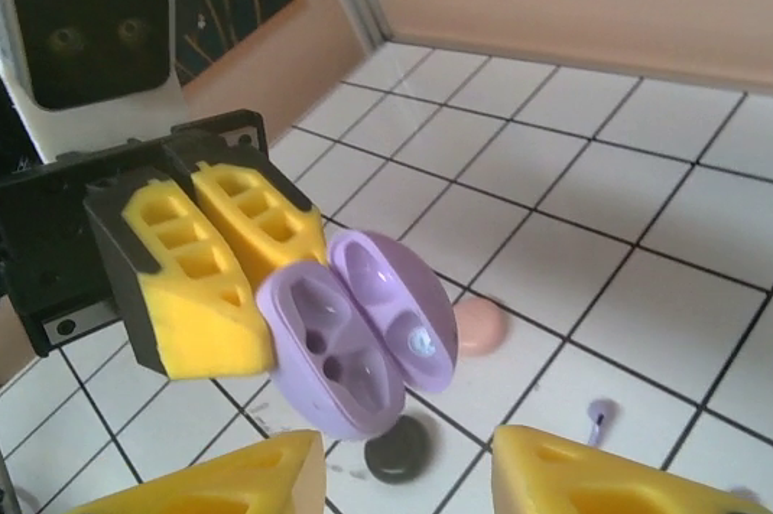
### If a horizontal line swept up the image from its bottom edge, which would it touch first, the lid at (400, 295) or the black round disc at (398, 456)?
the black round disc

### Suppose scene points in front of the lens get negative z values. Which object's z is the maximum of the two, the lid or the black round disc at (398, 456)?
the lid

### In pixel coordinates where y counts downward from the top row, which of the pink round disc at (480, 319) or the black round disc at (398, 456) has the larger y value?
the black round disc

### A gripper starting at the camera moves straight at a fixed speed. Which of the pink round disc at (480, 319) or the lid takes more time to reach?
the pink round disc

